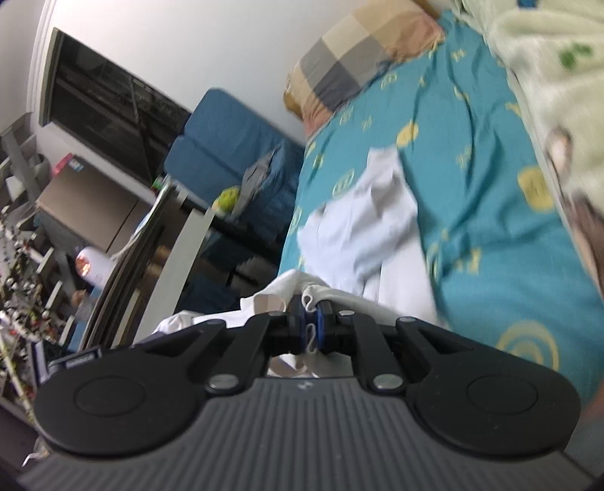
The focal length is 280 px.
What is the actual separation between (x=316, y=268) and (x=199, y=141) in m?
1.319

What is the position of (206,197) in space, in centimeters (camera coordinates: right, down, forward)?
(-65.5, -24.0, 173.9)

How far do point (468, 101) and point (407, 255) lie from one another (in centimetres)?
37.5

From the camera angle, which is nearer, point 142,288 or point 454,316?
point 454,316

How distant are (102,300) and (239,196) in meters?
0.938

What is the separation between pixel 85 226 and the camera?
1.592 metres

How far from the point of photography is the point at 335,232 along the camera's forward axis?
0.525m

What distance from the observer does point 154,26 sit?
41.04 inches

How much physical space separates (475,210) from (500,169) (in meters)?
0.090

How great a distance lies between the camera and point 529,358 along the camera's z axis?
18.9cm

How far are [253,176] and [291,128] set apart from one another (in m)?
0.389

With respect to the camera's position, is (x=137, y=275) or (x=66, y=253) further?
(x=66, y=253)

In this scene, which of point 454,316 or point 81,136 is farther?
point 81,136

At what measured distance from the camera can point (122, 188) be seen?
195.7 cm

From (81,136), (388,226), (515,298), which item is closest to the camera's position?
(515,298)

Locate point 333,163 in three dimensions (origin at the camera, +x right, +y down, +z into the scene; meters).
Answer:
(0.078, -0.206, 0.791)

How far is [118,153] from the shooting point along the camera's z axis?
6.034 ft

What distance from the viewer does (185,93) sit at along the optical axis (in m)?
1.377

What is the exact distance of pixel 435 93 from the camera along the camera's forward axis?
577 mm

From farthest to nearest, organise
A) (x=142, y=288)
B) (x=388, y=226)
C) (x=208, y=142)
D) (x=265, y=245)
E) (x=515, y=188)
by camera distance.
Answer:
(x=208, y=142) → (x=265, y=245) → (x=142, y=288) → (x=388, y=226) → (x=515, y=188)

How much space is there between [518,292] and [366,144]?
1.822ft

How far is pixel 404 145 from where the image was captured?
55.6 cm

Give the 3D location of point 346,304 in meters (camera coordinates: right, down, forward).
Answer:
(0.018, 0.032, 0.125)
